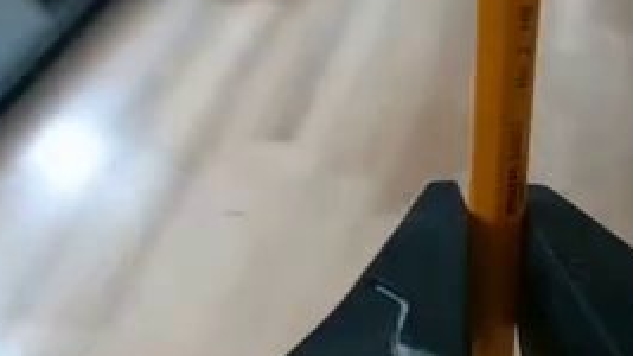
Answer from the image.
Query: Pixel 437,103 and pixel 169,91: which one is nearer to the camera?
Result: pixel 437,103
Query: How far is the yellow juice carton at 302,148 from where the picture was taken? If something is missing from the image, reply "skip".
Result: skip
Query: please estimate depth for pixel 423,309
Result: 7.0 cm
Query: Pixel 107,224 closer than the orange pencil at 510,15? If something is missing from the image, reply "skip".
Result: no
